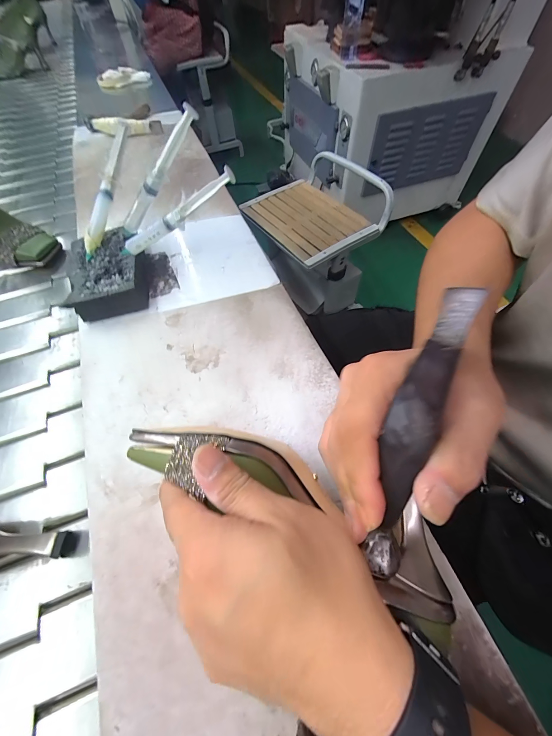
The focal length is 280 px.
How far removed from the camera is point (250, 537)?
128 mm

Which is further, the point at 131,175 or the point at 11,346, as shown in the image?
the point at 131,175

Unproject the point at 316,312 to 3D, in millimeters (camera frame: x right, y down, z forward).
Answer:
(150, -206, 1029)

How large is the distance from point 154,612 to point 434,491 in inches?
8.11

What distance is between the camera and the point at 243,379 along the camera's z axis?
0.288 m

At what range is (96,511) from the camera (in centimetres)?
23.0

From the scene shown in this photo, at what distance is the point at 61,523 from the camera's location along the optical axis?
276mm

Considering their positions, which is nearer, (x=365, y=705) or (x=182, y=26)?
(x=365, y=705)

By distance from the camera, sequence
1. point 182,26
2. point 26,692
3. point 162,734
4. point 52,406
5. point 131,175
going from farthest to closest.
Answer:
point 182,26 > point 131,175 > point 52,406 > point 26,692 > point 162,734

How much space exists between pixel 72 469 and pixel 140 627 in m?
0.179

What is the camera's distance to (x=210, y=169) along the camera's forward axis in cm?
54.9

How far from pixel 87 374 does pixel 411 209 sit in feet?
5.777

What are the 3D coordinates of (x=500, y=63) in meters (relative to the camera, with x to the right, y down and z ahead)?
(0.850, -1.155, 1.052)

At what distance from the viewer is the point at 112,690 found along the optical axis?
17.6 cm

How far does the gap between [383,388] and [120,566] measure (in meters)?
0.231

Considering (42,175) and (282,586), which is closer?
(282,586)

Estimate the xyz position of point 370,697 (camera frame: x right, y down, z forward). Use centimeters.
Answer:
(3.5, 12.2, 10.2)

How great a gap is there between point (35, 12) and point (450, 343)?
2253mm

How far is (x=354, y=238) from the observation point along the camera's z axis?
813mm

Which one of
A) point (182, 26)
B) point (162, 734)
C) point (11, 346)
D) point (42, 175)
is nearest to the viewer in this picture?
point (162, 734)

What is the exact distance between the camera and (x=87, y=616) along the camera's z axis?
0.237 metres

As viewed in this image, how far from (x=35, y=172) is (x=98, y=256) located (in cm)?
57.2

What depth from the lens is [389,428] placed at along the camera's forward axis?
0.468 ft
